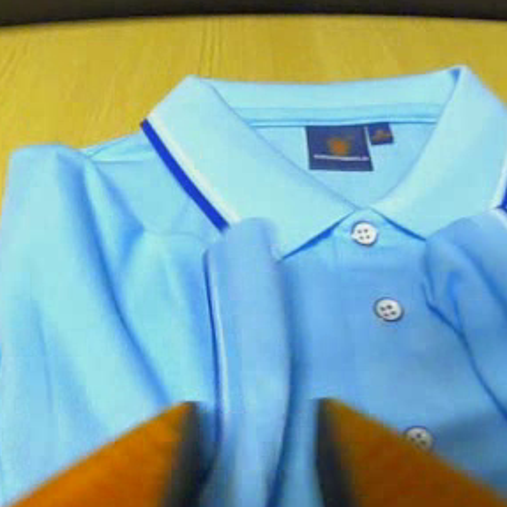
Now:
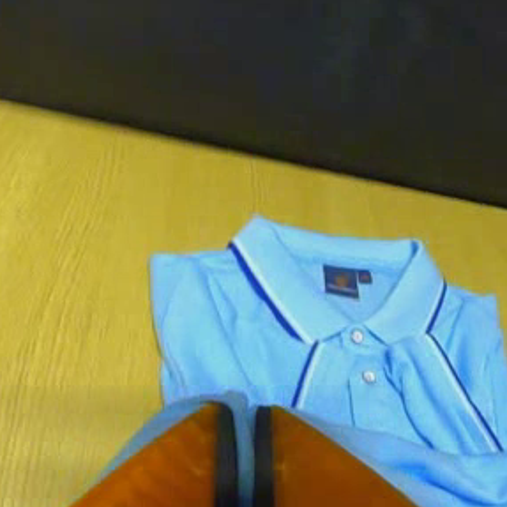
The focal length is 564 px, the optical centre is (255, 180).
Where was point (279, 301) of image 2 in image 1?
[219, 194]
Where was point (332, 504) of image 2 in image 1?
on the gripper
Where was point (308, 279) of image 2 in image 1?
[277, 153]
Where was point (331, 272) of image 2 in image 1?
[320, 136]
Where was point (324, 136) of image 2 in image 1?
out of view
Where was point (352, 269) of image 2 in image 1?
[357, 125]
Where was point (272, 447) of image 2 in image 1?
on the gripper
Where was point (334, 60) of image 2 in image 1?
out of view
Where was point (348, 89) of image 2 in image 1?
out of view
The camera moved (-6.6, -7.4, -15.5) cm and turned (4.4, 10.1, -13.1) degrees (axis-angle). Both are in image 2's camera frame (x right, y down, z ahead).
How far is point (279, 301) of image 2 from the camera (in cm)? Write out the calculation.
In image 1: (219, 194)
Lens distortion: too large to triangulate
Estimated depth ≈ 34.8 cm
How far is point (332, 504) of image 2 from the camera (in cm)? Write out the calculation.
In image 1: it moves with the camera, so can't triangulate
Estimated depth ≈ 9.3 cm
